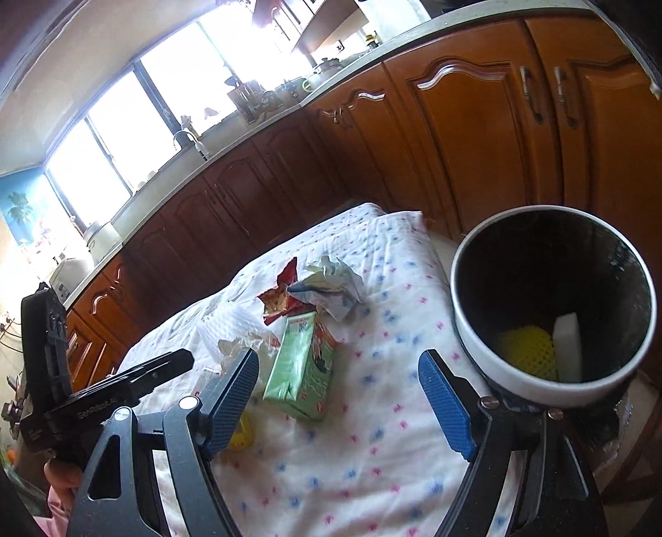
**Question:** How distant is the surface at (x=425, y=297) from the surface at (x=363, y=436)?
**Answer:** It's about 13.6 cm.

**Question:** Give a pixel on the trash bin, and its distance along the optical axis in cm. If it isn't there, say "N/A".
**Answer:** (x=467, y=342), 16.6 cm

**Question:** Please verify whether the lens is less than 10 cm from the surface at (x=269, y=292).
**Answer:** No.

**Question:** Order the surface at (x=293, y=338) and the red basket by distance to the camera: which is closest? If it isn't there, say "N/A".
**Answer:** N/A

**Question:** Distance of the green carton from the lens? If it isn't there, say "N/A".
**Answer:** I'd say 18.6 cm.

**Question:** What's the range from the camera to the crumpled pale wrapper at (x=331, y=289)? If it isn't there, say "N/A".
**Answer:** Roughly 26.6 cm from the viewpoint.

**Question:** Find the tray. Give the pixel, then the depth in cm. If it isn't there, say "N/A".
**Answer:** N/A

